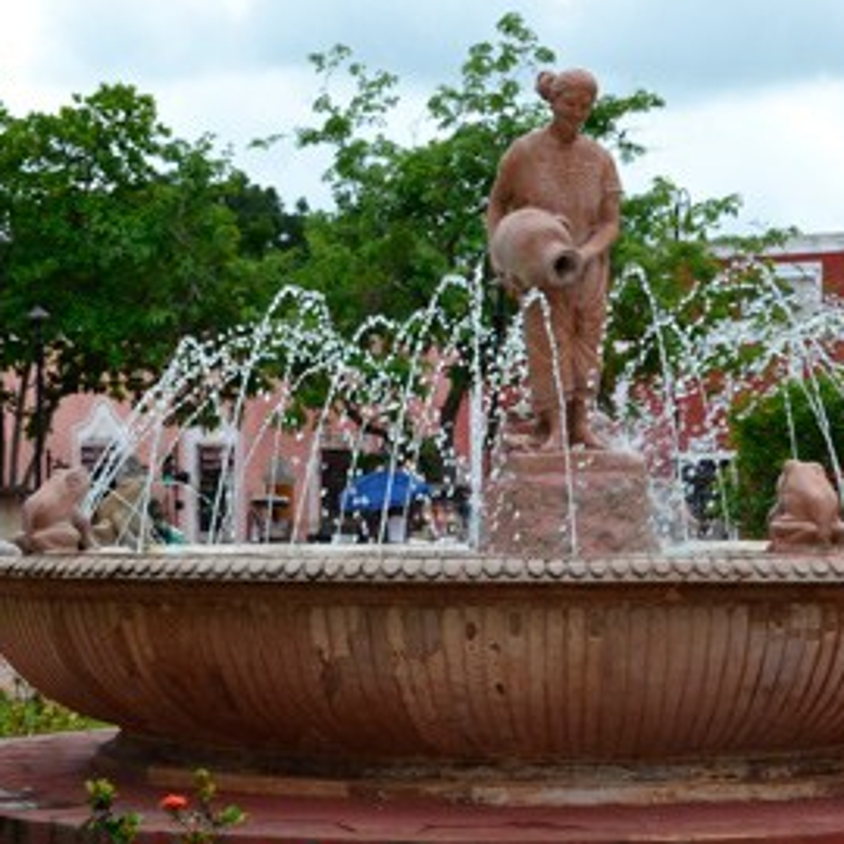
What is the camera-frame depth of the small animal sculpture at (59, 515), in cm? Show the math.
Edges: (61, 467), (61, 555)
Real size across the view ~ 33.1 cm
Size in the image = 555 - 467 = 88 px
Focal length ~ 2330 px
Depth = focal length * real size / size in the image = 2330 * 33.1 / 88 = 876.4 cm
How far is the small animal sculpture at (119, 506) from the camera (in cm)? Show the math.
Edges: (125, 469), (115, 545)
Real size across the view ~ 36.1 cm
Size in the image = sqrt((125 - 115)**2 + (545 - 469)**2) = 77 px
Depth = focal length * real size / size in the image = 2330 * 36.1 / 77 = 1092.4 cm
